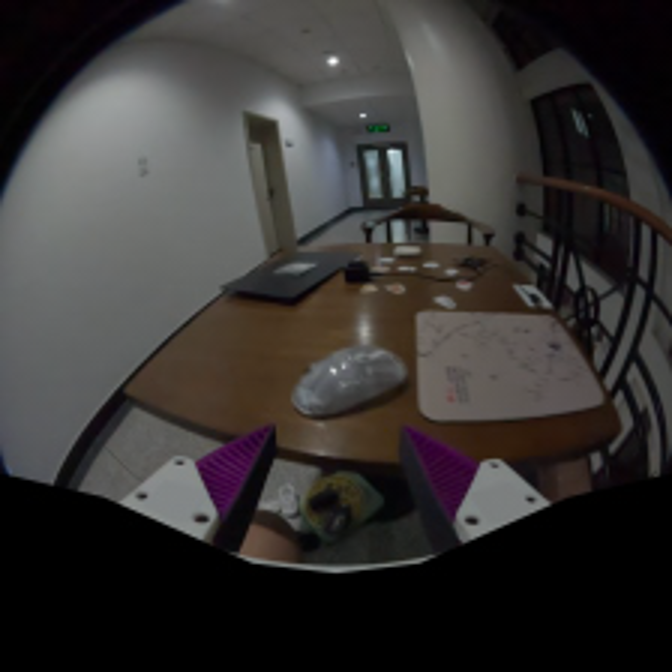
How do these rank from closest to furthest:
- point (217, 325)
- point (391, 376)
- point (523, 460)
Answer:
point (523, 460), point (391, 376), point (217, 325)

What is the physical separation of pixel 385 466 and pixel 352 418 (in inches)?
2.34

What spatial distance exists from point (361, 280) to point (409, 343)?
0.762 feet

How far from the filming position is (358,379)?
0.259 meters

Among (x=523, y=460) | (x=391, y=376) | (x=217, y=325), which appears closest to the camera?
(x=523, y=460)

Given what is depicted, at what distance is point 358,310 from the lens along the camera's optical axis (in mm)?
425

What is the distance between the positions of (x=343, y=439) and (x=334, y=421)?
0.024 metres

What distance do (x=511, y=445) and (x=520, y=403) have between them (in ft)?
0.185

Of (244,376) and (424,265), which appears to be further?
(424,265)

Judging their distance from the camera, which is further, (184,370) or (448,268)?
(448,268)

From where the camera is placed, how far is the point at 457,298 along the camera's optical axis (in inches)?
16.56

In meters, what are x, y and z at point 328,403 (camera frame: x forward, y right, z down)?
(0.250, -0.008, 0.066)

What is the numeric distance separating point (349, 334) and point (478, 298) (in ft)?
0.804

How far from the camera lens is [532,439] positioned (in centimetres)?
17.8

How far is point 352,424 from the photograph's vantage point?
0.778ft

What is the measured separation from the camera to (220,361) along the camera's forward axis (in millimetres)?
349

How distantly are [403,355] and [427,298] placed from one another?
6.53 inches

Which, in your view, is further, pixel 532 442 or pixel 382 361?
pixel 382 361

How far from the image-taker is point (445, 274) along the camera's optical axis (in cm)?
51.5

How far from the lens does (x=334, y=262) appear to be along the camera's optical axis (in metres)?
0.639

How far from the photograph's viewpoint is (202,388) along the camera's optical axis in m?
0.303

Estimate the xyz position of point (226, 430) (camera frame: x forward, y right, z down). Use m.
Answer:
(0.244, -0.114, 0.099)

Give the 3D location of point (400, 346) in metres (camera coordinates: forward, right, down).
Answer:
(0.329, 0.082, 0.014)
